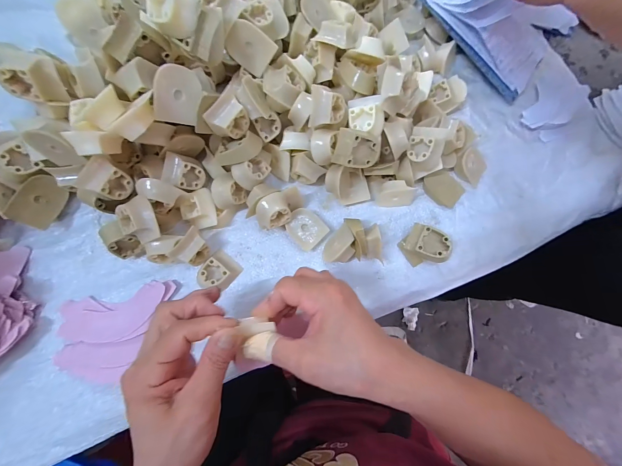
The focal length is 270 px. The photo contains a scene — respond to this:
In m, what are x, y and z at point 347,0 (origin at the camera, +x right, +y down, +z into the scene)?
(0.049, -0.312, 0.367)

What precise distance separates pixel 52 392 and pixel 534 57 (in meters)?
0.809

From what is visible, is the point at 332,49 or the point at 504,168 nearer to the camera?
the point at 332,49

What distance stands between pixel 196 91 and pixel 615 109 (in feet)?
2.023

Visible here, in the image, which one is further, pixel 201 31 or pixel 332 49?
pixel 332 49

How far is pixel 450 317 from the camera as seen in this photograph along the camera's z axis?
104.8cm

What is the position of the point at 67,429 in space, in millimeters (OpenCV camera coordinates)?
(-256, 206, 288)

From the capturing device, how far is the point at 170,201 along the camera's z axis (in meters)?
0.298

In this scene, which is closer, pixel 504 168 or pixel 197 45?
pixel 197 45

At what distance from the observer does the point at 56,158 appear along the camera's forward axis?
28.9cm

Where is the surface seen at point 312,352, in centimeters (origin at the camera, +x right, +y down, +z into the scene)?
(0.1, 8.4, 19.2)

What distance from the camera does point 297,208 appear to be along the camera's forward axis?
13.84 inches

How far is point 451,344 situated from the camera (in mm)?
1028

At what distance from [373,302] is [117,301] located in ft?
1.009

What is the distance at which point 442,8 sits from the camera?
391 mm

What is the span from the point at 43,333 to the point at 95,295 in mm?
62

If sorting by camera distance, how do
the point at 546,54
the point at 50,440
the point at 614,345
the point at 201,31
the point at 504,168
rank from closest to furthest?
the point at 201,31
the point at 50,440
the point at 504,168
the point at 546,54
the point at 614,345

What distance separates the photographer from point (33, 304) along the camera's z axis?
309mm

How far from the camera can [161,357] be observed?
0.188m

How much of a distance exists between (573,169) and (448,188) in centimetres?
21.3

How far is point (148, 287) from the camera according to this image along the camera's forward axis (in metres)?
0.321

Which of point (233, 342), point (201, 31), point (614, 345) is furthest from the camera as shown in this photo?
point (614, 345)

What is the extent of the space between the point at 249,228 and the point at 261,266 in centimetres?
5.2
